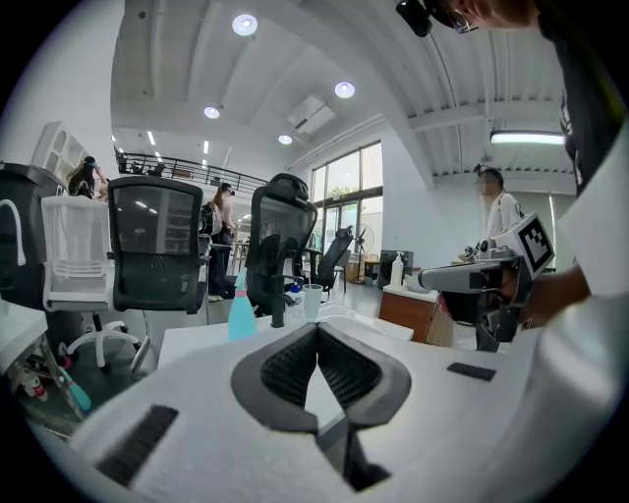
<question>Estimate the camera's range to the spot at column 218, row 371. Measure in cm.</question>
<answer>21.9 centimeters</answer>
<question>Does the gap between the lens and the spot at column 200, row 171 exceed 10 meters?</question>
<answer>No</answer>
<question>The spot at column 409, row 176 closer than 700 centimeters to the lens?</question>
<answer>Yes</answer>
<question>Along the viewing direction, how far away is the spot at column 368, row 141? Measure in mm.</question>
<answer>3997 millimeters</answer>
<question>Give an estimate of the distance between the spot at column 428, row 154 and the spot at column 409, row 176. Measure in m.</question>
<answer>1.110 meters</answer>
